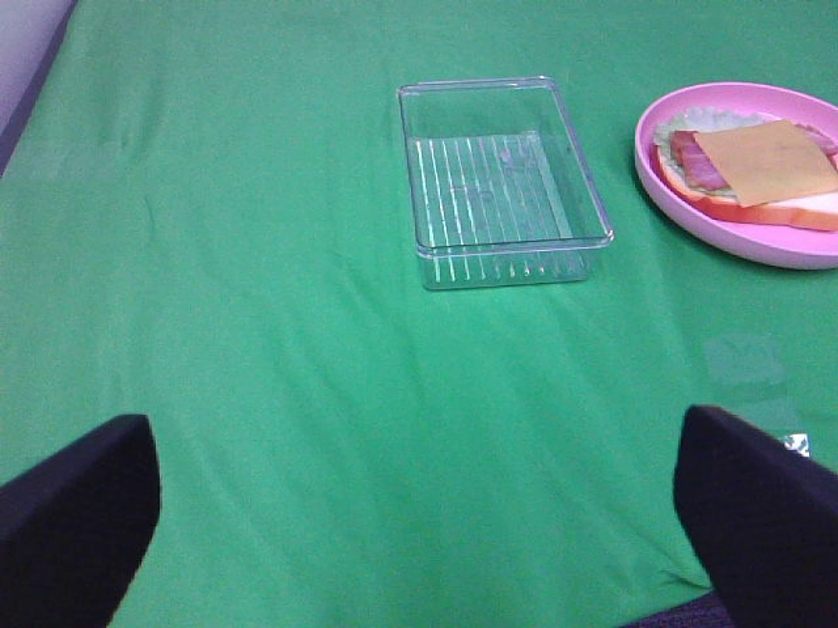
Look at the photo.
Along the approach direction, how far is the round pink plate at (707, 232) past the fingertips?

0.352 m

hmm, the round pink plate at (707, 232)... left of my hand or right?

right

